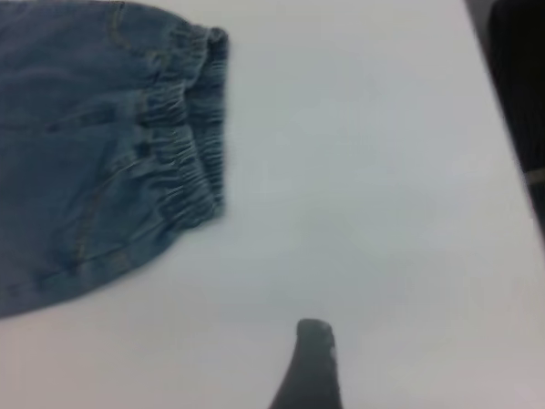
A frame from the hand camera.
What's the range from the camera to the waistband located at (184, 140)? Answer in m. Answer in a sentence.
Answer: The distance from the camera to the waistband located at (184, 140) is 0.486m.
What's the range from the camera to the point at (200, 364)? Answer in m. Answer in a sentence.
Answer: The distance from the camera to the point at (200, 364) is 0.412m.
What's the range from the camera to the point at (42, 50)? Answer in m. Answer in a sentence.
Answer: The distance from the camera to the point at (42, 50) is 0.545m.
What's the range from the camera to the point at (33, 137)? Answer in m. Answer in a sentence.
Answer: The distance from the camera to the point at (33, 137) is 0.499m.
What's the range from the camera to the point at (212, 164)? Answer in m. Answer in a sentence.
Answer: The distance from the camera to the point at (212, 164) is 0.482m.
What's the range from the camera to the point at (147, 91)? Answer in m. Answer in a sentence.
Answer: The distance from the camera to the point at (147, 91) is 0.516m.
